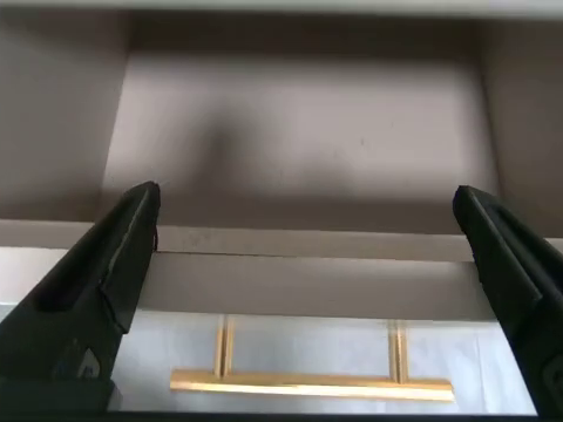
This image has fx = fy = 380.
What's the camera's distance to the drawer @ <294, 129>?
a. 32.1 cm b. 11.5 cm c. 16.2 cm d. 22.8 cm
a.

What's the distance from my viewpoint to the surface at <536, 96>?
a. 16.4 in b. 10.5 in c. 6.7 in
b.

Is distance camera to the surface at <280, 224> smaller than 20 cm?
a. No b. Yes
a.

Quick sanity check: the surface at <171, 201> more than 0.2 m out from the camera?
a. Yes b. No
a.

